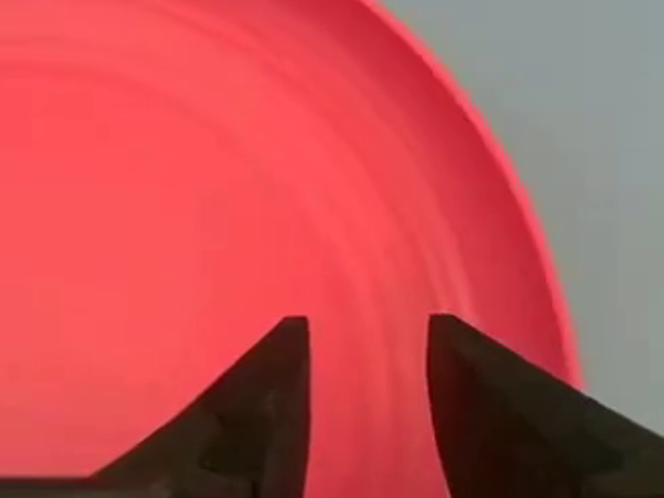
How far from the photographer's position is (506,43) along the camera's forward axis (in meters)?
0.191

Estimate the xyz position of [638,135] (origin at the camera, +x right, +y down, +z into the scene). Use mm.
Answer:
(86, -32, 187)

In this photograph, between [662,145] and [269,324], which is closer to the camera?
[269,324]

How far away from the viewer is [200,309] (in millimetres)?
154

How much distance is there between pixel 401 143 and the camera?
0.163 meters

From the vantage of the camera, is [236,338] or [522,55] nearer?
[236,338]

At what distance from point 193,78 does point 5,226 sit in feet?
0.198

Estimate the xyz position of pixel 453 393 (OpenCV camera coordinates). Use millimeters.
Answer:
(16, 19, 86)

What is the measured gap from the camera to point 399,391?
151 millimetres

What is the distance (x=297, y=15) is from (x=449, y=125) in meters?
0.047

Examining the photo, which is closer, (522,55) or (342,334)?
(342,334)

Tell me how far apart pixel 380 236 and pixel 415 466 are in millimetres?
53

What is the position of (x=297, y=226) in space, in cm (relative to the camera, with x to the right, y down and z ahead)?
(-0.9, -0.6, 16.2)

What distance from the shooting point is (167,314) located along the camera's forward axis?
154 millimetres

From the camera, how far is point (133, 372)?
149 mm

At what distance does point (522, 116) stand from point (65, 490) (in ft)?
0.563

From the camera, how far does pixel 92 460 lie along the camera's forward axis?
14.3cm

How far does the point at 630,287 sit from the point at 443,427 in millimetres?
106

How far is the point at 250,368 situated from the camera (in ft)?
0.275

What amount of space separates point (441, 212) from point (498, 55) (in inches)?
2.37

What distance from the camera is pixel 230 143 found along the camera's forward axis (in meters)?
0.168
